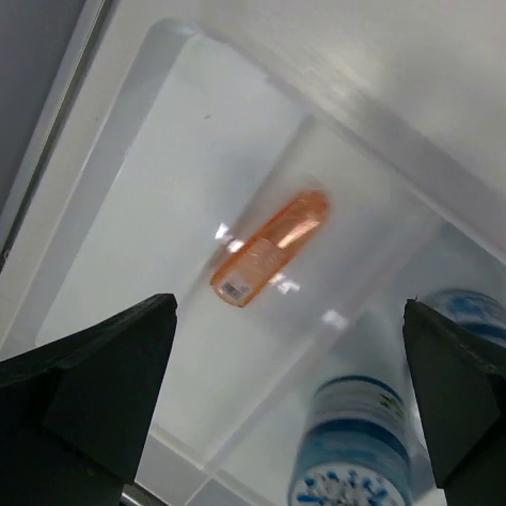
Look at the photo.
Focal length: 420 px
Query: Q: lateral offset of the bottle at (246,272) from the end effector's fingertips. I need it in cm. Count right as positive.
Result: -2.8
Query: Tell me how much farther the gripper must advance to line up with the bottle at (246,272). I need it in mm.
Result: 67
